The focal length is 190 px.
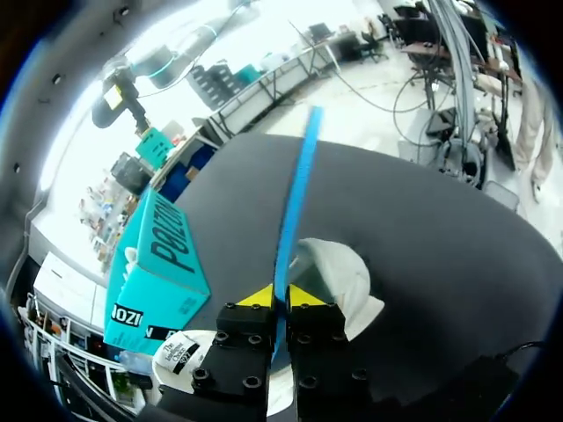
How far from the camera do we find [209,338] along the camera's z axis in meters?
0.119

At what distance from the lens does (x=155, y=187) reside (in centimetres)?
213.4

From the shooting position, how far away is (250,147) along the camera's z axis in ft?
1.964

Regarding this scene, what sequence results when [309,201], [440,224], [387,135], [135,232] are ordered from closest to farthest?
[440,224] < [309,201] < [135,232] < [387,135]

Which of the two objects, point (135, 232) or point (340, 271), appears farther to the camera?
point (135, 232)

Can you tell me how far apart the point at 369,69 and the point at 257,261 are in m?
3.753

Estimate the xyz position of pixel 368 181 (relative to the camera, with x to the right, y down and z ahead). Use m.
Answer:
(0.138, -0.055, 0.273)

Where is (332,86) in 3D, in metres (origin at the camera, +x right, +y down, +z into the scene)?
(0.833, -2.163, 2.489)

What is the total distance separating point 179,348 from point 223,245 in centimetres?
27.7

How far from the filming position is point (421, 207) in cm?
20.0

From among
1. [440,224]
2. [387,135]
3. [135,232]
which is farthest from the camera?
[387,135]

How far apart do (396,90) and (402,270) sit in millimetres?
2531

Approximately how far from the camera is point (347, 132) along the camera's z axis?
5.338 feet

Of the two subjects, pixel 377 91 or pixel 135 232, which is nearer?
pixel 135 232

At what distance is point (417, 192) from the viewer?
0.700 feet

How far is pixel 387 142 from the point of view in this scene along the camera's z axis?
127.4 centimetres

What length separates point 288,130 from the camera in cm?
221.8

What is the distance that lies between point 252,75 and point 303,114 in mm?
1017

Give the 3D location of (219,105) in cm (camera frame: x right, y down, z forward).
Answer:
(-87.5, -154.0, 215.3)

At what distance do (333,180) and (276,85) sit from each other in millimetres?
3464

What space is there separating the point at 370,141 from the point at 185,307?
1661 millimetres

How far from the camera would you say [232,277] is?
312 millimetres

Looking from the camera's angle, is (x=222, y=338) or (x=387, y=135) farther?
(x=387, y=135)
